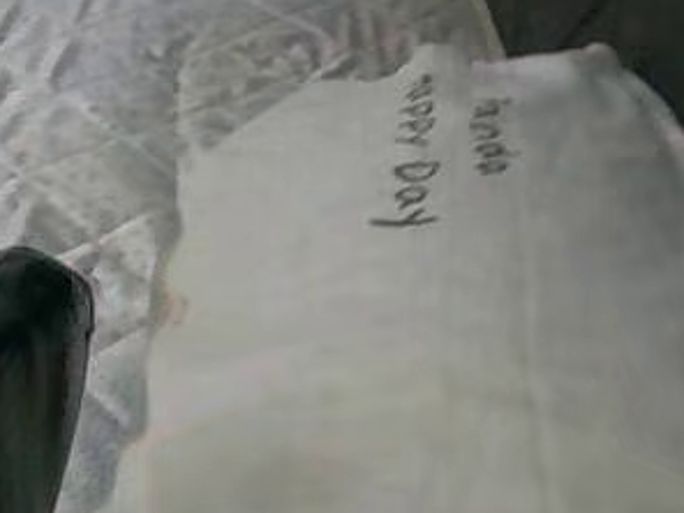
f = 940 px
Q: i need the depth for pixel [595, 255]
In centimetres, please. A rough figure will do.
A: 42 centimetres.
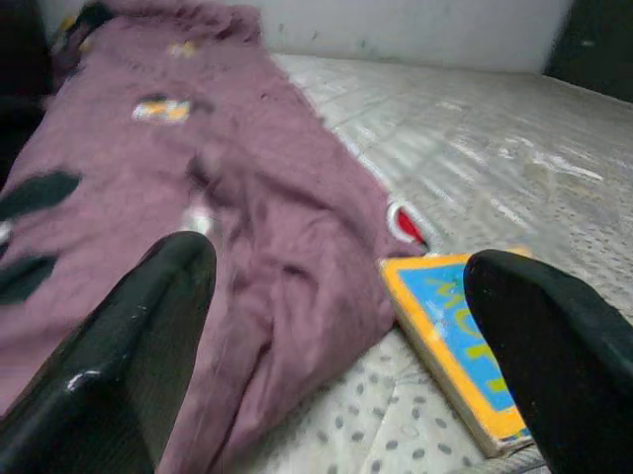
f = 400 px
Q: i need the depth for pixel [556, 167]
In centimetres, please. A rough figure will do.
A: 72 centimetres.
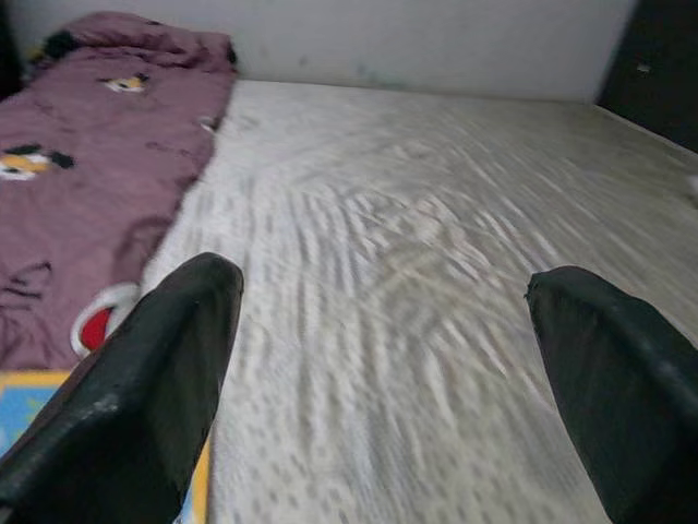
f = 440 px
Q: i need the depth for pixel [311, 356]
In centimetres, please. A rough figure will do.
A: 47 centimetres.
